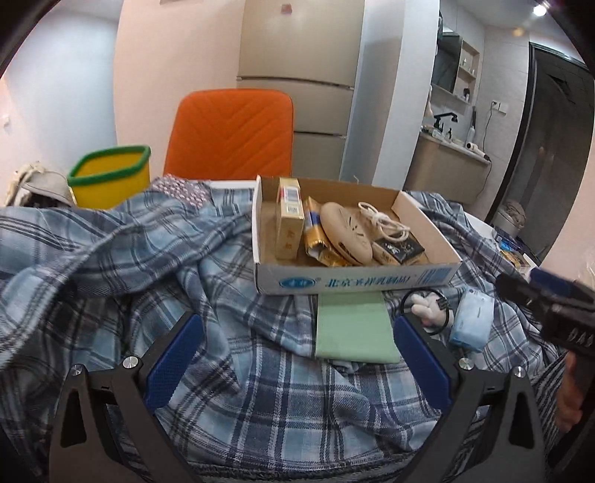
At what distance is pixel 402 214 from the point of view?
1.133 feet

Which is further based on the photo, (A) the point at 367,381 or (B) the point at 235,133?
(B) the point at 235,133

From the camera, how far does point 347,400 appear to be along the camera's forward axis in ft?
0.416

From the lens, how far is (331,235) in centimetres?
21.9

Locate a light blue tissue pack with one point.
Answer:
(470, 321)

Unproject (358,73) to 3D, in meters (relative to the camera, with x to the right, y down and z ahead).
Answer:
(0.420, -1.185, 1.168)

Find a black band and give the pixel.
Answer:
(428, 308)

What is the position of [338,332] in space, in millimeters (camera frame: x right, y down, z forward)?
(33, 67, 171)

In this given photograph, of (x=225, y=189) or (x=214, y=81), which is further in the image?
(x=214, y=81)

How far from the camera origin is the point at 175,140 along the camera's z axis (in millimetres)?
532

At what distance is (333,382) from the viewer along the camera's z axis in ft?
0.461

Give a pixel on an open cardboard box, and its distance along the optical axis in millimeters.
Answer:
[353, 282], 206 millimeters

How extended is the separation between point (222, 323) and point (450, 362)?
164mm

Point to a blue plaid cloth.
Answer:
[156,260]

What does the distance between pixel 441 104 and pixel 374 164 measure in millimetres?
1010

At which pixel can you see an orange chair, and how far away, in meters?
[231,134], 0.533 meters

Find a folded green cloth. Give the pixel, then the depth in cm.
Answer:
(351, 327), 17.8 cm

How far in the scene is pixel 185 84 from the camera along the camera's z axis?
3.347 feet

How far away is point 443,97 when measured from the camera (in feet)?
4.123

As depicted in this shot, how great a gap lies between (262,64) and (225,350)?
990mm

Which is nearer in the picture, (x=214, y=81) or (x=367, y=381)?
(x=367, y=381)

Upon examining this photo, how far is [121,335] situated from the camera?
0.445ft

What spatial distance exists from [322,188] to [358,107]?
4.300ft
